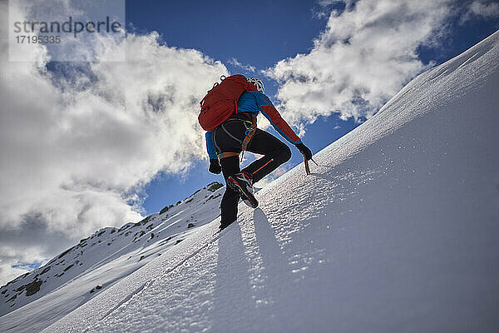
> Depth estimate for the spot at pixel (239, 86), please. Answer in meters.
2.42m.
> Tell me the distance from the viewpoint to the mountaineering boot @ (244, 187). Answer in meters.
2.15m.
> Distance of the man climbing snow slope @ (243, 139) from camera < 3m? Yes or no?
Yes.
> distance from camera to the black pant? Answer in meters.
2.35m.
> Give the depth of the red backpack relative to the camera. Answer in meters.
2.37m.
> distance camera the spot at pixel (215, 124)
Answer in meters.
2.41m.
> depth of the spot at pixel (239, 134)
Answer in meters.
2.35m.
